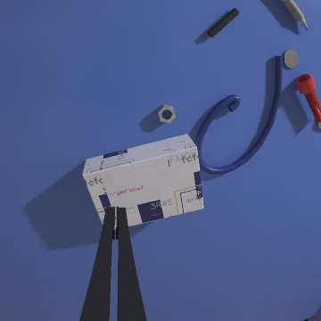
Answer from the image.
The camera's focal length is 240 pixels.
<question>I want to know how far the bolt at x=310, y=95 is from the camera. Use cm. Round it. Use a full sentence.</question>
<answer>The distance from the camera to the bolt at x=310, y=95 is 20 cm.</answer>
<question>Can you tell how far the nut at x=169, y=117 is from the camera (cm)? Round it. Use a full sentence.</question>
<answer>The nut at x=169, y=117 has a depth from the camera of 20 cm.</answer>
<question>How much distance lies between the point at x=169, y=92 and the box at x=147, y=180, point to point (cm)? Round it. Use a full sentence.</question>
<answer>Taking depth into account, the point at x=169, y=92 and the box at x=147, y=180 are 7 cm apart.</answer>
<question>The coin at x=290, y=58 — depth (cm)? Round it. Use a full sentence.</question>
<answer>The z-distance from the camera to the coin at x=290, y=58 is 19 cm.</answer>
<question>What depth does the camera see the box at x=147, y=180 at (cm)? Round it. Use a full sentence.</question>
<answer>The photo places the box at x=147, y=180 at a depth of 19 cm.</answer>
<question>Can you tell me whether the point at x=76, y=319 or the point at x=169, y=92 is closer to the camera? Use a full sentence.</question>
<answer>Of the point at x=76, y=319 and the point at x=169, y=92, the camera is closer to the point at x=169, y=92.</answer>
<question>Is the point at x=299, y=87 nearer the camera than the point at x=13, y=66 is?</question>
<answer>Nope.</answer>
